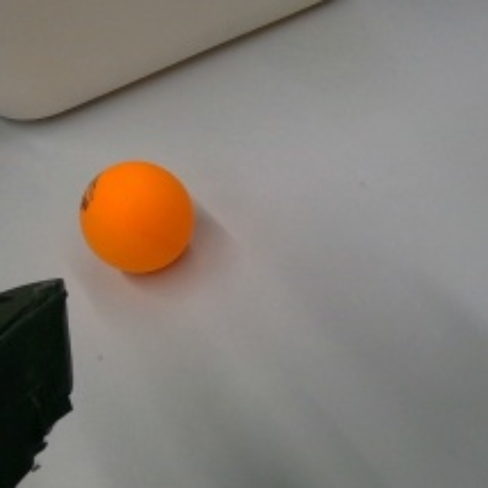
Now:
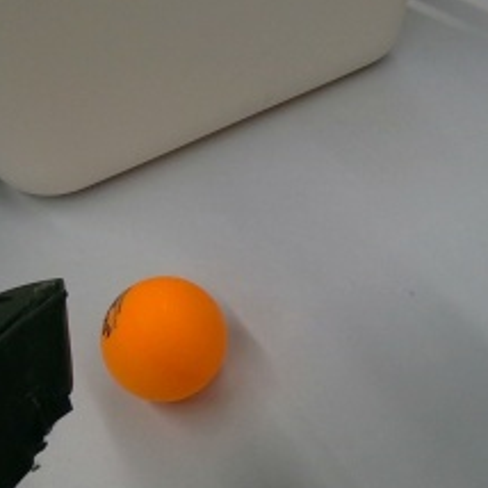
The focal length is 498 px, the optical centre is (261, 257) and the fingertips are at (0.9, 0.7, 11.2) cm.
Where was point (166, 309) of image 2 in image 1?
[138, 189]
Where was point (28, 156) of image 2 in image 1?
[7, 76]
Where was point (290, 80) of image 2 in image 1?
[252, 10]
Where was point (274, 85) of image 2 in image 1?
[237, 14]
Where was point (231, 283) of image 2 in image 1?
[200, 187]
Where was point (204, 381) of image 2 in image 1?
[174, 255]
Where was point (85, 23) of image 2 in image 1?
out of view
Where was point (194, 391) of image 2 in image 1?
[165, 263]
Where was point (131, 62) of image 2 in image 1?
out of view
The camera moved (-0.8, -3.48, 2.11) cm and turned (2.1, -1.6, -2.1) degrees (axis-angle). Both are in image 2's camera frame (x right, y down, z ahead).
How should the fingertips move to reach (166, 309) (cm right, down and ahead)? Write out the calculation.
Same point in image 1: (138, 189)
Lens distortion: small
Corrected for the turn = (138, 189) rotated by (-2.1, 1.6, 2.1) degrees = (155, 204)
Disparity in y = 204 - 309 = -105 px
Pixels from centre = 204 - 257 = -53 px
Depth = (focal length · move down - pixels from centre · move ahead) / disparity = (498 · (-3.48) - (-53) · 2.11) / (-105) = (-1733.04 - (-111.83)) / (-105) = -1621.21 / (-105) = 15.4 cm
Right of the camera = (x - centre x) · depth / focal length = (166 - 261) · 15.4 / 498 = -2.9 cm
Down from the camera = (y - centre y) · depth / focal length = (309 - 257) · 15.4 / 498 = 1.6 cm
Offset = (right, down, depth) - fingertips = (-2.9, 1.6, 15.4) - (0.9, 0.7, 11.2) = (-3.8, 0.9, 4.2) cm
Between the fingers? no
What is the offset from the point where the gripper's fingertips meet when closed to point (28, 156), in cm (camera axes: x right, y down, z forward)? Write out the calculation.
Same point in image 1: (7, 76)
Lens distortion: small
Corrected for the turn = (7, 76) rotated by (-2.1, 1.6, 2.1) degrees = (34, 90)
Disparity in y = 90 - 156 = -66 px
Pixels from centre = 90 - 257 = -167 px
Depth = (focal length · move down - pixels from centre · move ahead) / disparity = (498 · (-3.48) - (-167) · 2.11) / (-66) = (-1733.04 - (-352.37)) / (-66) = -1380.67 / (-66) = 20.9 cm
Right of the camera = (x - centre x) · depth / focal length = (28 - 261) · 20.9 / 498 = -9.8 cm
Down from the camera = (y - centre y) · depth / focal length = (156 - 257) · 20.9 / 498 = -4.2 cm
Offset = (right, down, depth) - fingertips = (-9.8, -4.2, 20.9) - (0.9, 0.7, 11.2) = (-10.7, -4.9, 9.7) cm
Between the fingers? no
